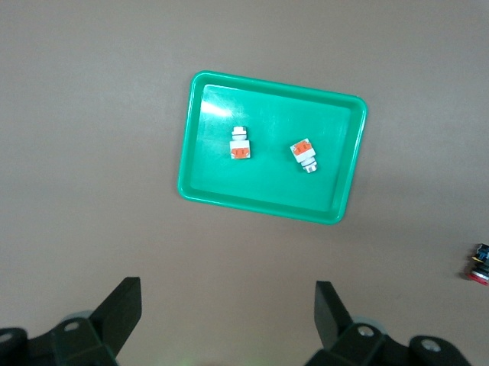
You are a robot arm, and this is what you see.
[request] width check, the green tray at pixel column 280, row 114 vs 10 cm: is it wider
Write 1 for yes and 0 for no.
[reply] 1
